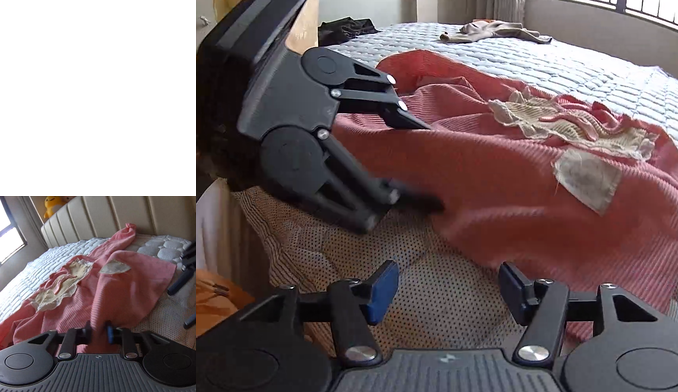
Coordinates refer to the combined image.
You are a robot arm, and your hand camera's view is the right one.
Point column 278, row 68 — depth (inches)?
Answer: 6 in.
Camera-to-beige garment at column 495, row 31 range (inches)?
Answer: 43 in.
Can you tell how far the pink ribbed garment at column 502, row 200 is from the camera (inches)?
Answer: 8 in.
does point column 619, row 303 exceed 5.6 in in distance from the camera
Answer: No.
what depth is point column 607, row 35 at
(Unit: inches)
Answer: 64 in.
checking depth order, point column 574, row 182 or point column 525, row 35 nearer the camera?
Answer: Point column 574, row 182.
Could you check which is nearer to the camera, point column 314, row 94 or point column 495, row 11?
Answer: Point column 314, row 94.
